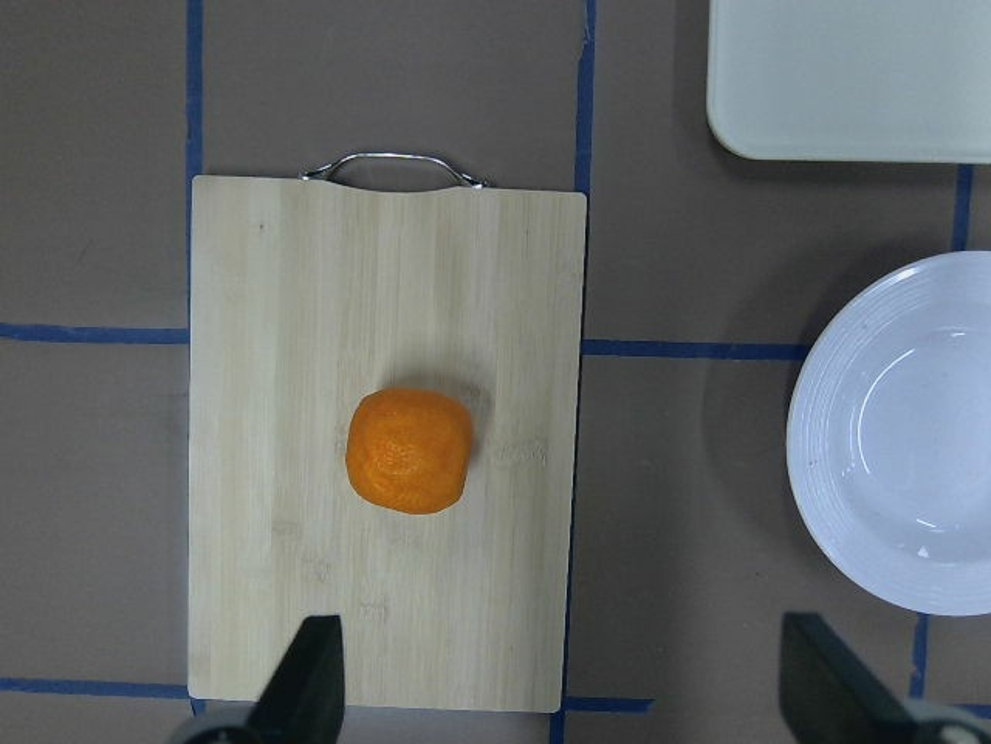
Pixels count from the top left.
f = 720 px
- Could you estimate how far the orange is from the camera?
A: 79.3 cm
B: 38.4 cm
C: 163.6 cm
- B
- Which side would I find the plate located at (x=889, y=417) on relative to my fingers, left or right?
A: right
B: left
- A
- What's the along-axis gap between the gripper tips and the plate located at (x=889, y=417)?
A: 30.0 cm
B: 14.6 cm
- A
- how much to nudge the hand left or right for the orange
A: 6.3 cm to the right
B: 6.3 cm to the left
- B
